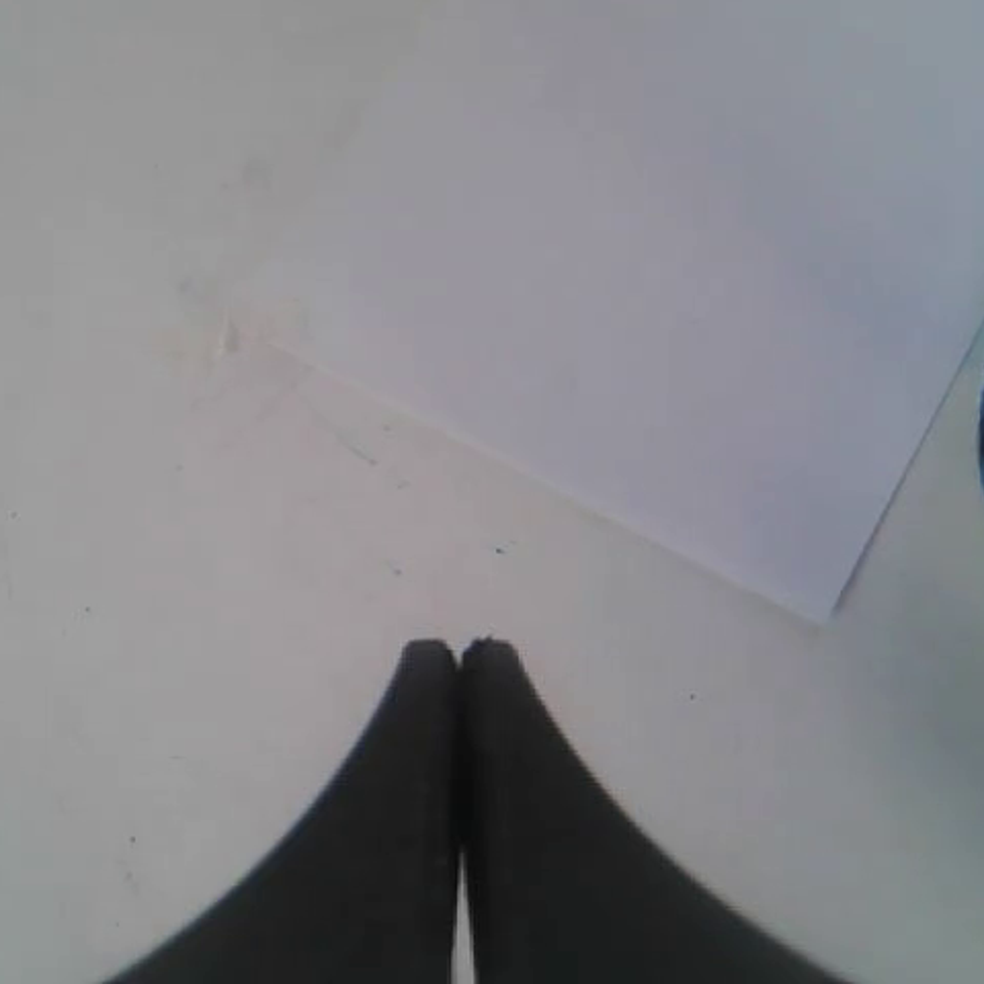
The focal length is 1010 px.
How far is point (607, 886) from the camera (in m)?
0.070
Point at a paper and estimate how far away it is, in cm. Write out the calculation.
Location: (673, 251)
Edge pixels: (423, 41), (977, 327)
Apparent span = sqrt((977 - 423)^2 + (327 - 41)^2) = 623 px
True span: about 21.2 cm
Distance from the camera = focal length * true span / apparent span = 1010 * 21.2 / 623 = 34.4 cm
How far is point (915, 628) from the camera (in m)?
0.256
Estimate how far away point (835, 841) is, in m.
0.242
